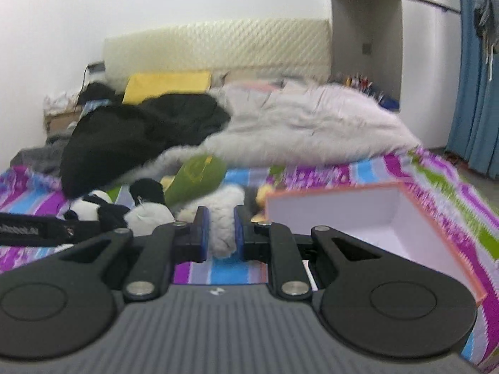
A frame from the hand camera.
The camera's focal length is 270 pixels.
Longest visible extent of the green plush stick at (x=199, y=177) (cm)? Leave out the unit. 13.0
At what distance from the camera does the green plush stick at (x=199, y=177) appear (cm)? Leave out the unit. 54.3
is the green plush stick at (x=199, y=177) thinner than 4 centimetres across no
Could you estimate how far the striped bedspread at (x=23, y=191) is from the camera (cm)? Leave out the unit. 77.2
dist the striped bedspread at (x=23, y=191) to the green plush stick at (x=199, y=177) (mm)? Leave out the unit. 724
